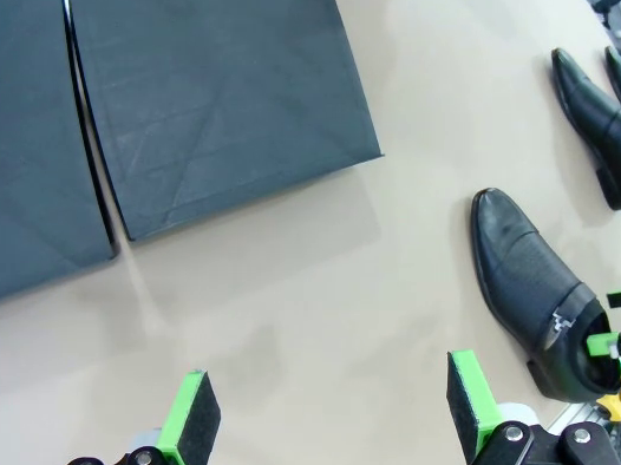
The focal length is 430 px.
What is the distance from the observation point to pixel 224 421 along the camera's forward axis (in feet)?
1.082

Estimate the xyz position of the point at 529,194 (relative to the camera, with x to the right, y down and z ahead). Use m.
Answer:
(0.277, -0.051, 0.494)

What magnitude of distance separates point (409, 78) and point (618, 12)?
3.813 metres

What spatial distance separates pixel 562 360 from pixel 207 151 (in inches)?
15.41

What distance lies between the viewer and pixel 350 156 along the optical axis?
345 mm

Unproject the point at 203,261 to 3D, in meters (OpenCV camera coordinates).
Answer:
(-0.090, 0.024, 0.353)

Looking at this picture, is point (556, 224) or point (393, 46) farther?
point (556, 224)

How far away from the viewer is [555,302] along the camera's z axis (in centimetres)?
38.3

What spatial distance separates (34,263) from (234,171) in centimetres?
15.8

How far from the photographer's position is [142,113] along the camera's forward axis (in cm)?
28.1

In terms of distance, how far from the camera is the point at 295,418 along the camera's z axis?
34.9 centimetres

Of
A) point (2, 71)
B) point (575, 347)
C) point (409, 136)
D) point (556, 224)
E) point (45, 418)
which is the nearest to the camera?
point (2, 71)

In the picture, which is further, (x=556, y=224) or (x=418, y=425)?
(x=556, y=224)

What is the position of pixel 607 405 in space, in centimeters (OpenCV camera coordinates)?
(54.0, 31.0, 60.2)

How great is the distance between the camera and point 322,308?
1.240 feet

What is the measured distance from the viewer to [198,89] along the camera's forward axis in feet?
0.973

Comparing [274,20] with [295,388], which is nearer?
[274,20]

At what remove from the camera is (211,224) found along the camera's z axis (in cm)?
36.1

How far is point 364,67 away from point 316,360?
0.310 meters

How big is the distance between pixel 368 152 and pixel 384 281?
0.126 m

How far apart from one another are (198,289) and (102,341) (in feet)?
0.305

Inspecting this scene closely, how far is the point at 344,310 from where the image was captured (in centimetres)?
38.4

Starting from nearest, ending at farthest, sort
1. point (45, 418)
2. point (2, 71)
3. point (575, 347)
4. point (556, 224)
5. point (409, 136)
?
point (2, 71) → point (45, 418) → point (575, 347) → point (409, 136) → point (556, 224)
